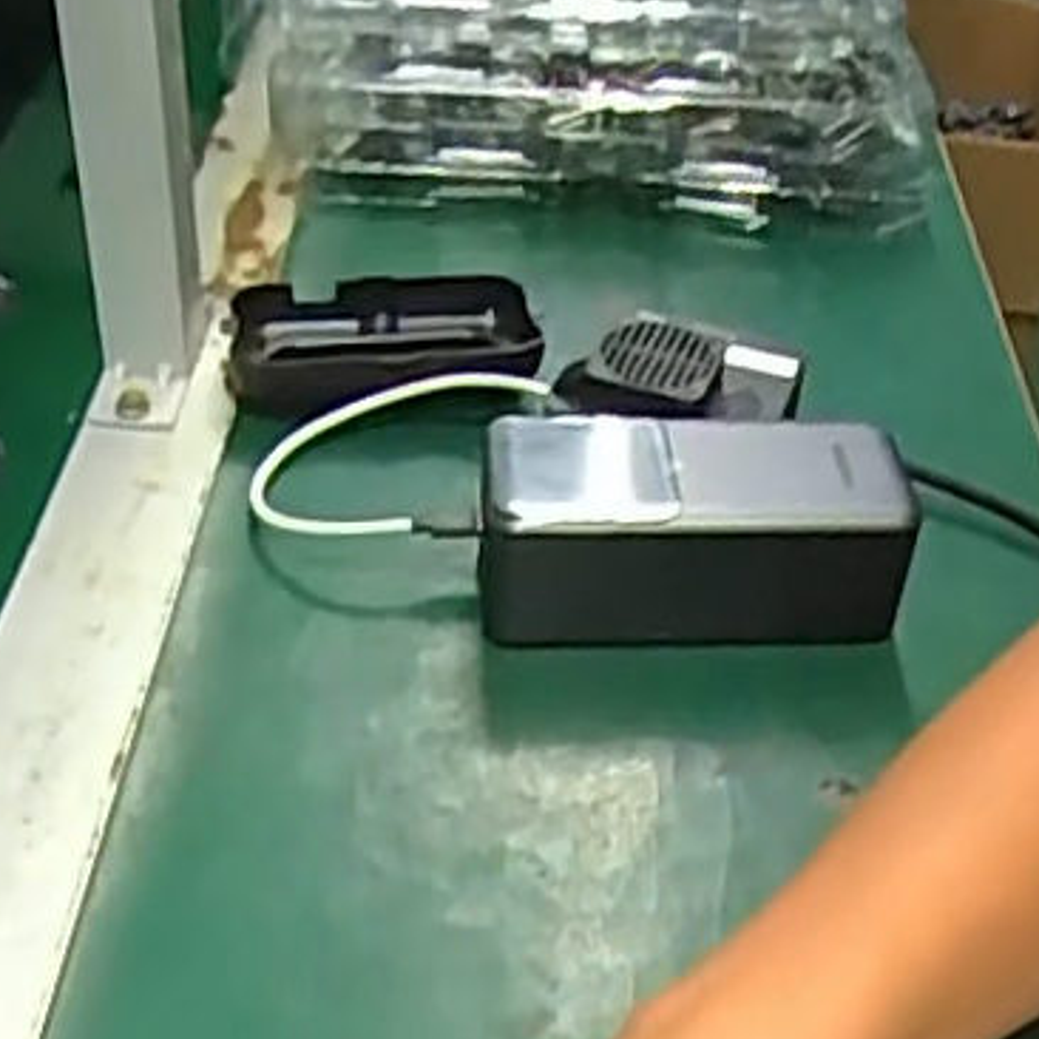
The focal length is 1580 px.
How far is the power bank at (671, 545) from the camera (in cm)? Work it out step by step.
Opposite edges: (477, 528), (920, 528)
Real size ≈ 13.8 cm
Size in pixels = 920 - 477 = 443 px
Distance from the camera = focal length × real size / size in pixels = 1580 × 13.8 / 443 = 49.2 cm
